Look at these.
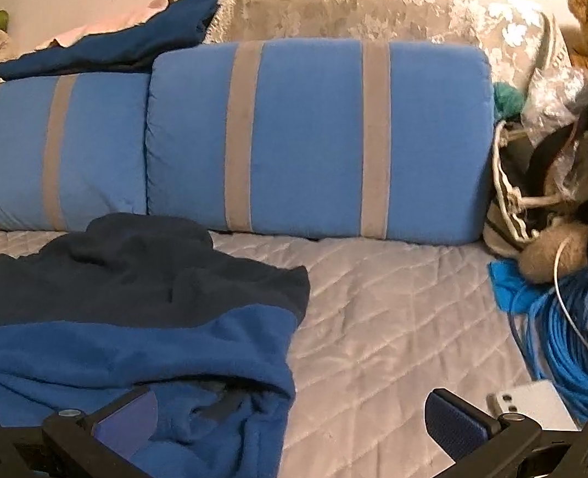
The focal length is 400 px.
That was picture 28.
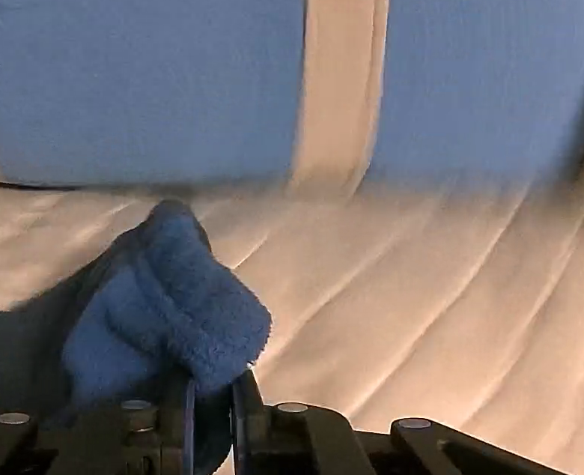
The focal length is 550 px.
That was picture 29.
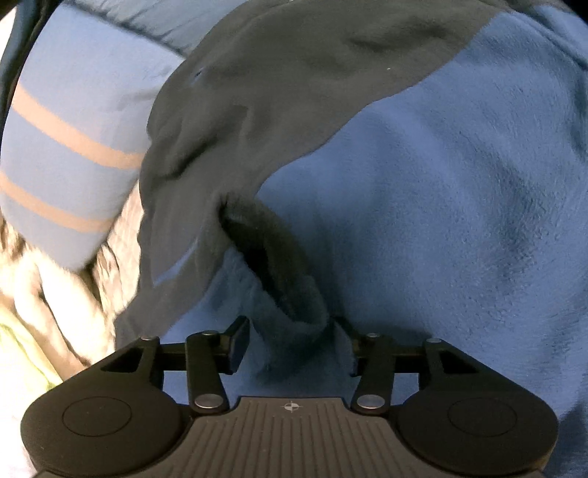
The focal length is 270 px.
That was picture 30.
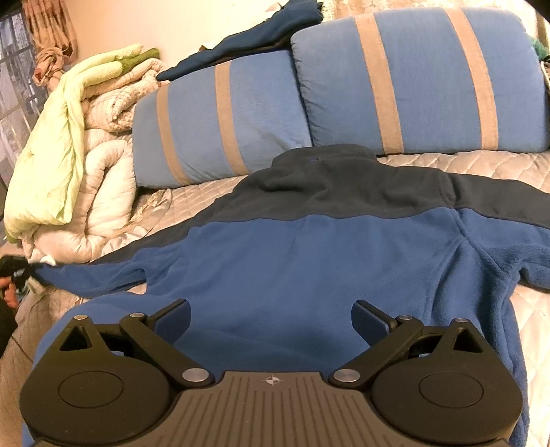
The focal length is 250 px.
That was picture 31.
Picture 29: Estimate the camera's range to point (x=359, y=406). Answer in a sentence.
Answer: From where the picture was taken, point (x=359, y=406) is about 8.9 in away.
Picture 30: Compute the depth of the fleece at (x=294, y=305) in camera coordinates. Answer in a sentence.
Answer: From where the picture was taken, the fleece at (x=294, y=305) is about 5.1 in away.
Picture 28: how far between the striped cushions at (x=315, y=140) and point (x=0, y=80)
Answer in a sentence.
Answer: The real-world distance between the striped cushions at (x=315, y=140) and point (x=0, y=80) is approximately 28.3 in.
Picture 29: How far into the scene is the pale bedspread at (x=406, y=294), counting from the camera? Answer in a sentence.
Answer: The estimated depth of the pale bedspread at (x=406, y=294) from the camera is 10.7 in.
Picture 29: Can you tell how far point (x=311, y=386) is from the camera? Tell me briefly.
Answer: The picture puts point (x=311, y=386) at a depth of 9.1 in.
